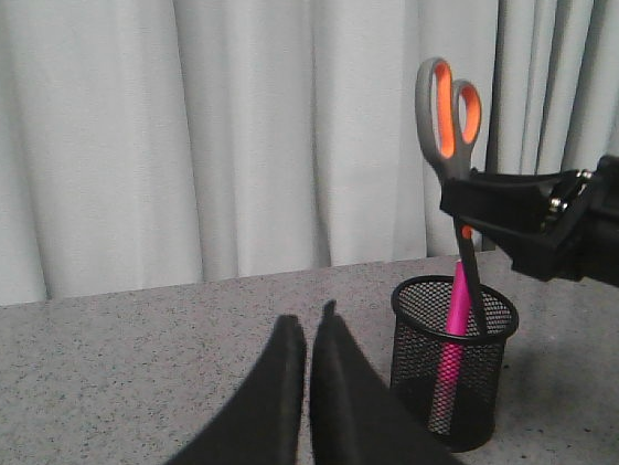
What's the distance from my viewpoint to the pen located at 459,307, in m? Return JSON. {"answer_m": 0.401}
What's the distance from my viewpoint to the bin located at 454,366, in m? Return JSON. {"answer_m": 0.373}
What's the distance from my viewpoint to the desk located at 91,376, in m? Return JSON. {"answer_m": 0.467}
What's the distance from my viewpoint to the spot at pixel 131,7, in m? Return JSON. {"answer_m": 0.481}
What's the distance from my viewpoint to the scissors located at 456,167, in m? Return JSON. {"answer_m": 0.351}
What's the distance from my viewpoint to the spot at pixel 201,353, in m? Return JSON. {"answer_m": 0.499}
